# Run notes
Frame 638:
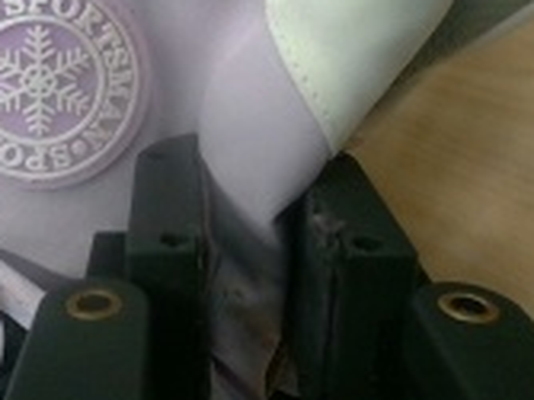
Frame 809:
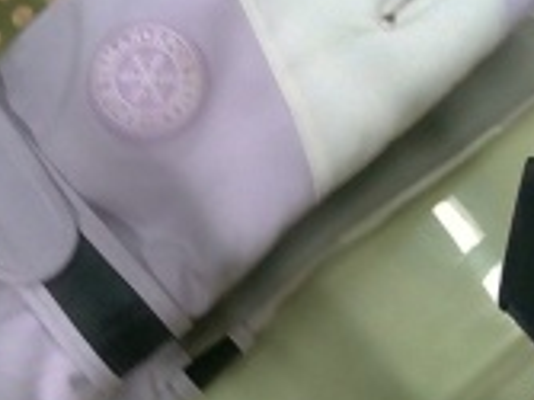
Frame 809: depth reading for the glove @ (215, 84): 17.7 centimeters
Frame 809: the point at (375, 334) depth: 21.0 centimeters
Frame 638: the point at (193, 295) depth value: 7.4 centimeters
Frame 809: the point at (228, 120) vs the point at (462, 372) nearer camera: the point at (228, 120)
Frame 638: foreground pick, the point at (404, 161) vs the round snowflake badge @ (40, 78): the round snowflake badge @ (40, 78)
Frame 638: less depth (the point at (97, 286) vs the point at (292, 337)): the point at (97, 286)
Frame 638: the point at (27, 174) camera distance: 8.5 centimeters
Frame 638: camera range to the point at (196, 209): 7.8 centimeters
